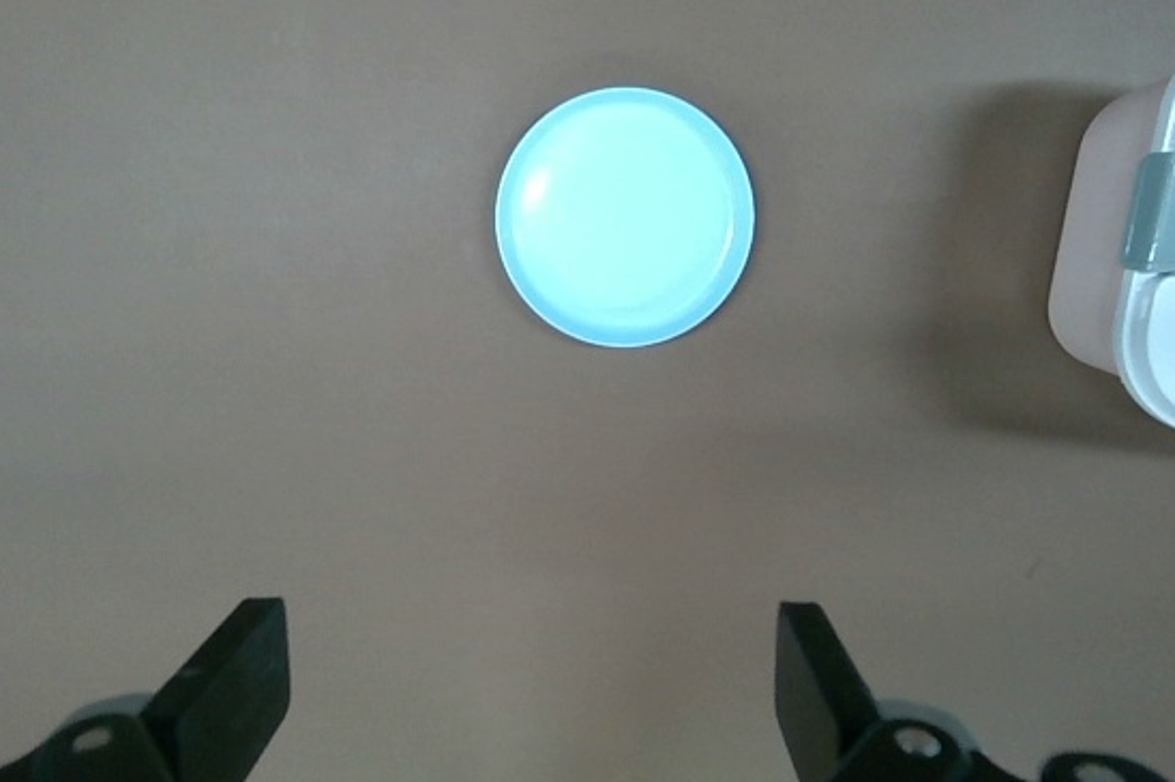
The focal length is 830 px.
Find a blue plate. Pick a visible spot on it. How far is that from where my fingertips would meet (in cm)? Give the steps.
Where the fingertips would meet: pixel (531, 648), depth ≈ 16.4 cm
Blue plate: pixel (627, 191), depth ≈ 60.7 cm
Forward = object depth - fingertip depth = 60.7 - 16.4 = 44.3 cm
Right of the fingertips ≈ 4.2 cm
Down from the fingertips ≈ -16.7 cm
Total distance = sqrt(forward^2 + right^2 + down^2) = sqrt(44.3^2 + 4.2^2 + (-16.7)^2) = 47.5 cm
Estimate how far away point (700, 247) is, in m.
0.608
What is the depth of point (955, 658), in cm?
64.8
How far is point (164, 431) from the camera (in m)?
0.653
